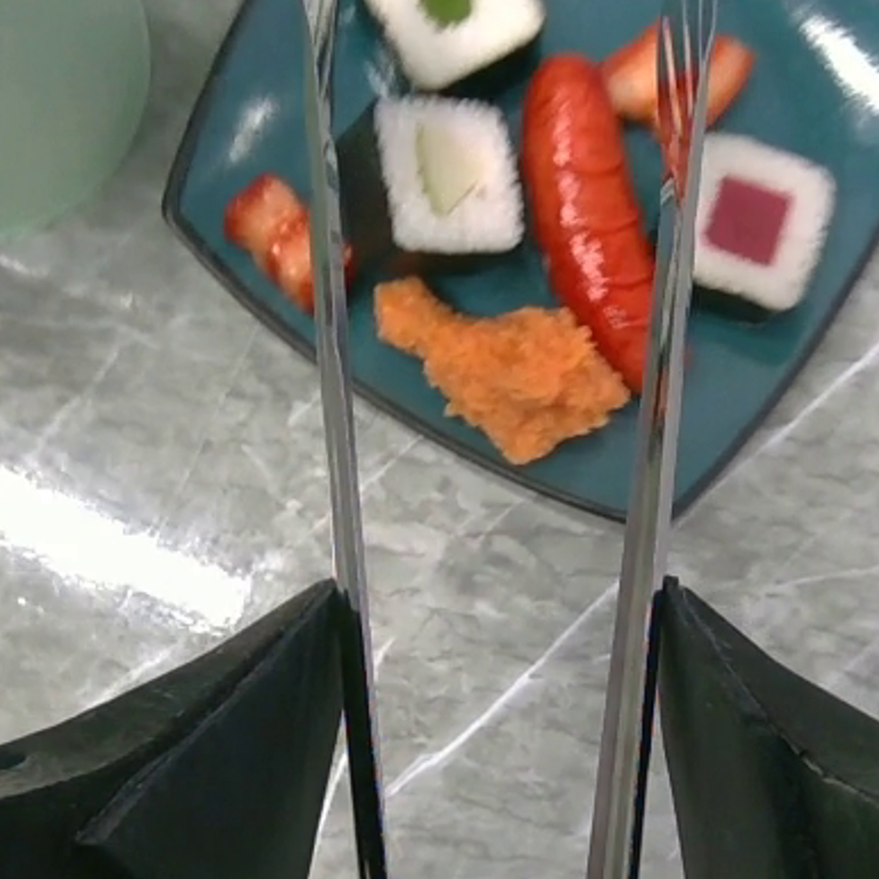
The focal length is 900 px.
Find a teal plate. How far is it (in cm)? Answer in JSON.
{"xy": [845, 87], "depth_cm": 26.2}
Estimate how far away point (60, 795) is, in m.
0.064
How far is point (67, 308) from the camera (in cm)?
26.1
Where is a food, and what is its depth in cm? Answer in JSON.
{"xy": [522, 374], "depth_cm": 22.5}
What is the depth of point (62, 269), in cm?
26.0
